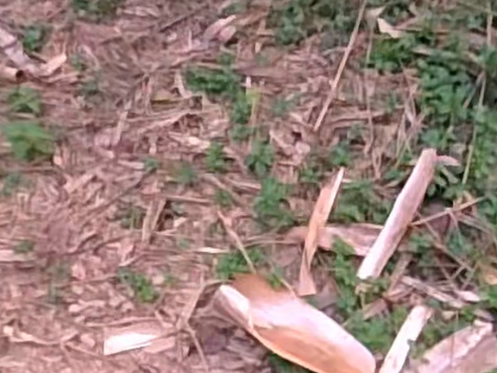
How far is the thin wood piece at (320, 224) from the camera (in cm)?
169.4
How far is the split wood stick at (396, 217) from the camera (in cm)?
170.3
